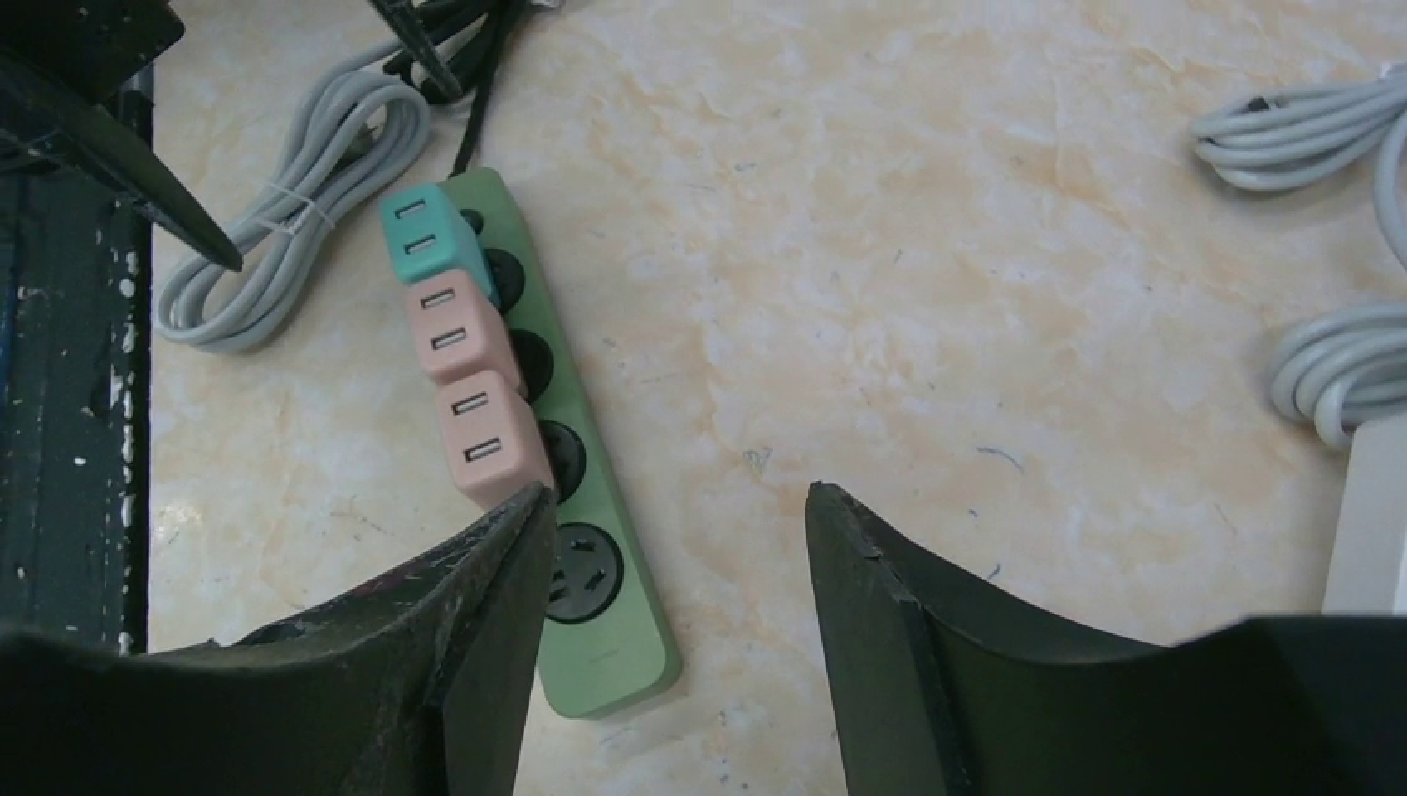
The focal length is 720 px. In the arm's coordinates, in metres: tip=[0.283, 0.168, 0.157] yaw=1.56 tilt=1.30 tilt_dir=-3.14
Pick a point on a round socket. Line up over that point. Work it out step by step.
Round socket: at (588, 572)
Where the gripper would land: (713, 609)
Offset right in the image ≈ -0.043 m
Offset up in the image ≈ 0.009 m
Image right, in the arm's axes = (cos(yaw), sin(yaw)) = (cos(1.56), sin(1.56)) = (0.011, 1.000)
Image up, in the arm's axes = (-sin(yaw), cos(yaw)) = (-1.000, 0.011)
Move = offset right × image right + offset up × image up = -0.043 × (0.011, 1.000) + 0.009 × (-1.000, 0.011) = (-0.009, -0.043) m
Target = tip + move = (0.283, 0.168) + (-0.009, -0.043) = (0.274, 0.125) m
Distance to move = √((-0.009)² + (-0.043)²) = 0.044 m
Lined up already (within 0.02 m)? 0.044 ≥ 0.02, so no
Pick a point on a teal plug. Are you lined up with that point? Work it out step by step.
Teal plug: at (432, 241)
Where the gripper would land: (713, 609)
Offset right in the image ≈ -0.101 m
Offset up in the image ≈ 0.123 m
Image right, in the arm's axes = (cos(yaw), sin(yaw)) = (cos(1.56), sin(1.56)) = (0.011, 1.000)
Image up, in the arm's axes = (-sin(yaw), cos(yaw)) = (-1.000, 0.011)
Move = offset right × image right + offset up × image up = -0.101 × (0.011, 1.000) + 0.123 × (-1.000, 0.011) = (-0.124, -0.100) m
Target = tip + move = (0.283, 0.168) + (-0.124, -0.100) = (0.159, 0.068) m
Distance to move = √((-0.124)² + (-0.100)²) = 0.159 m
Lined up (within 0.02 m)? 0.159 ≥ 0.02, so no
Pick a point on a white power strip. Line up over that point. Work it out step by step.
White power strip: at (1364, 589)
Where the gripper would land: (713, 609)
Offset right in the image ≈ 0.215 m
Offset up in the image ≈ -0.004 m
Image right, in the arm's axes = (cos(yaw), sin(yaw)) = (cos(1.56), sin(1.56)) = (0.011, 1.000)
Image up, in the arm's axes = (-sin(yaw), cos(yaw)) = (-1.000, 0.011)
Move = offset right × image right + offset up × image up = 0.215 × (0.011, 1.000) + (-0.004) × (-1.000, 0.011) = (0.006, 0.215) m
Target = tip + move = (0.283, 0.168) + (0.006, 0.215) = (0.289, 0.383) m
Distance to move = √(0.006² + 0.215²) = 0.215 m
Lined up already (within 0.02 m)? 0.215 ≥ 0.02, so no
